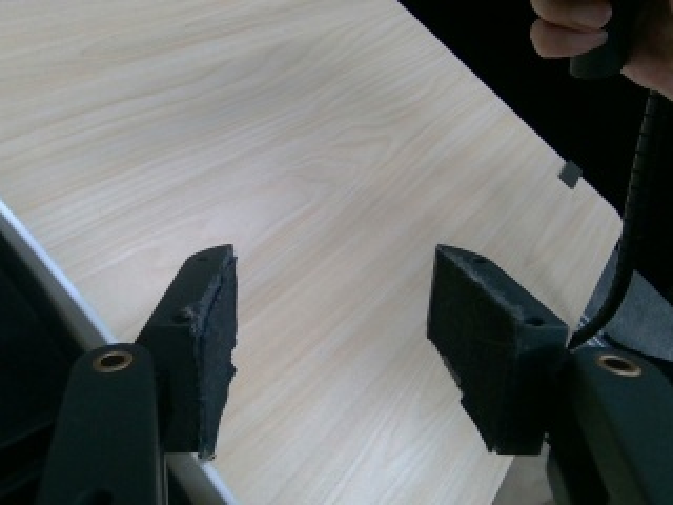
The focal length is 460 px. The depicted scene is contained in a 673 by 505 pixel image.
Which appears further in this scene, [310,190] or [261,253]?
[310,190]

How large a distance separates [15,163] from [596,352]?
0.31 m

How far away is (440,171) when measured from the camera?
1.456ft

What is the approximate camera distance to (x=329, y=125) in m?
0.41

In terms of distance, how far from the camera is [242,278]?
11.53 inches

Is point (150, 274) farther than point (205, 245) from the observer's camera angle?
No

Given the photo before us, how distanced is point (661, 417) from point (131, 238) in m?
0.27

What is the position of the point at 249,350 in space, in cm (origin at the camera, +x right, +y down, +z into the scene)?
(-5.3, 5.9, 27.2)

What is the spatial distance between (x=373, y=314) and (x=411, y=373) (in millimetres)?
47

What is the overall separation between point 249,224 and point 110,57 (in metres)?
0.17

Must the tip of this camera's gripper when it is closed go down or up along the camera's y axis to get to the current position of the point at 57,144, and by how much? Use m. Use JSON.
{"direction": "up", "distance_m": 0.078}

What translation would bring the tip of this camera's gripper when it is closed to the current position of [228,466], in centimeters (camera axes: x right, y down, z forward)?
(-5.6, 10.5, 12.2)

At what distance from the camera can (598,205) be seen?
0.54m

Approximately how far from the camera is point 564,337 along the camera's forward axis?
72mm

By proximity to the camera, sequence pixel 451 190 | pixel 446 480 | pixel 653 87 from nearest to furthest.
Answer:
pixel 653 87
pixel 446 480
pixel 451 190

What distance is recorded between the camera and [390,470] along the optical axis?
276 millimetres

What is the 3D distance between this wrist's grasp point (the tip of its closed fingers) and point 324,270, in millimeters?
212

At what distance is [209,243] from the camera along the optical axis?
29.4 centimetres

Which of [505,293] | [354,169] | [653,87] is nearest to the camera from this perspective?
[505,293]

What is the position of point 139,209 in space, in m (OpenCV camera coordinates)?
(-0.127, -0.028, 0.283)

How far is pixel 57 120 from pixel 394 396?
0.29 metres

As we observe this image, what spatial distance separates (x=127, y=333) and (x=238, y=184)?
135 millimetres

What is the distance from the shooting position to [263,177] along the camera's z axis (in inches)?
13.46

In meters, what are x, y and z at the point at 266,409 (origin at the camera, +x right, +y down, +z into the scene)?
(-0.041, 0.090, 0.260)

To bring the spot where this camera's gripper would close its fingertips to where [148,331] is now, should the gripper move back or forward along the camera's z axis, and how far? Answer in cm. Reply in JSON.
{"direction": "back", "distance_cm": 4.5}

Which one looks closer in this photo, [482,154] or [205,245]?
[205,245]

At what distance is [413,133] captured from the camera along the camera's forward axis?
0.46 m
